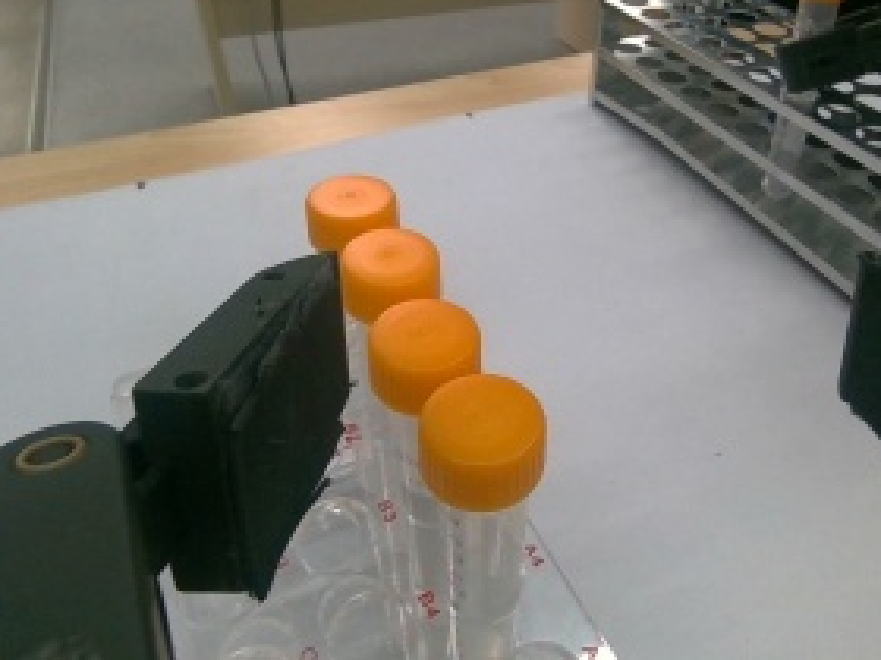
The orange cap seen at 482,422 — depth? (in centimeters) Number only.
10.9
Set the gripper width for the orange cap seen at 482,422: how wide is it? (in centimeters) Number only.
2.0
